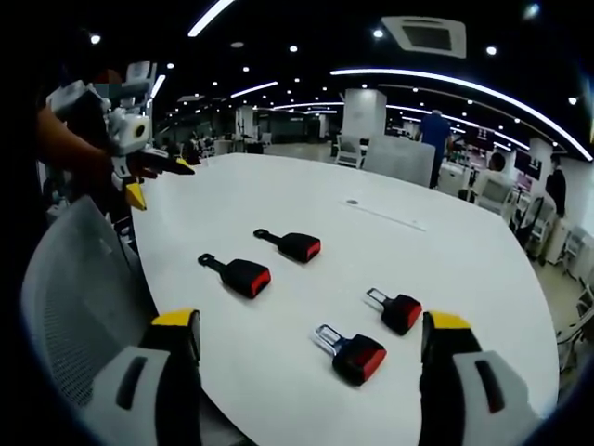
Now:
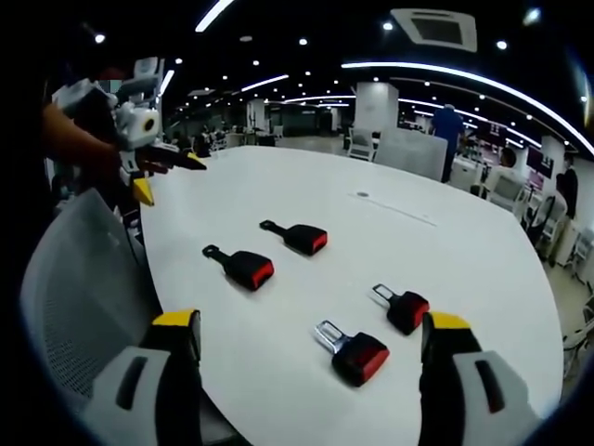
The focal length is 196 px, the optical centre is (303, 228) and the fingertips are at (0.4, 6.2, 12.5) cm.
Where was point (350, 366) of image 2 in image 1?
[351, 366]
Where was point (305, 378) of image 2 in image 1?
[305, 380]
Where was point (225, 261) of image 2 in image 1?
[221, 270]
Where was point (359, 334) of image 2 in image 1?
[357, 336]
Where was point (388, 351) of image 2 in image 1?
[385, 352]
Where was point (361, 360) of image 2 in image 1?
[360, 361]
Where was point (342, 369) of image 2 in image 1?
[342, 369]
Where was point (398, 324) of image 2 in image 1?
[392, 326]
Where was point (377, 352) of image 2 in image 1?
[374, 353]
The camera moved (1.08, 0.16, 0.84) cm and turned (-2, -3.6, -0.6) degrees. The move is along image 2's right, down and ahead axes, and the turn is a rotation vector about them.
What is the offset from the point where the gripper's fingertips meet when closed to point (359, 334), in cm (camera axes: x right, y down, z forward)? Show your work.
Match in image 1: (357, 336)
Lens distortion: too large to triangulate
Estimated depth ≈ 18.2 cm
Right of the camera ≈ 6.0 cm
Down from the camera ≈ 11.5 cm
From the fingertips = (right, down, depth) − fingertips = (6.0, 11.5, 18.2) − (0.4, 6.2, 12.5) = (5.6, 5.3, 5.7) cm
Between the fingers? no
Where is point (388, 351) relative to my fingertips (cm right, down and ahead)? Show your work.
Match in image 1: (385, 352)
Lens distortion: too large to triangulate
Estimated depth ≈ 16.0 cm
Right of the camera ≈ 8.8 cm
Down from the camera ≈ 12.8 cm
From the fingertips = (right, down, depth) − fingertips = (8.8, 12.8, 16.0) − (0.4, 6.2, 12.5) = (8.4, 6.6, 3.5) cm
Between the fingers? no
